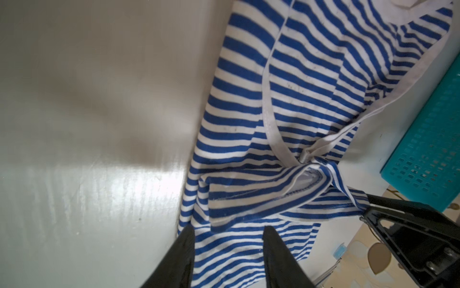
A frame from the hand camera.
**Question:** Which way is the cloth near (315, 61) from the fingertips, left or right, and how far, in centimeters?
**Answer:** 6.7 cm to the right.

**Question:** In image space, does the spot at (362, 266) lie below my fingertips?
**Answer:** Yes.

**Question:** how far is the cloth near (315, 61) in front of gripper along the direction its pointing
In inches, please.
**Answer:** 3.0 in.

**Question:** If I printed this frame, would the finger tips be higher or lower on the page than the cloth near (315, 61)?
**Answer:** Lower.

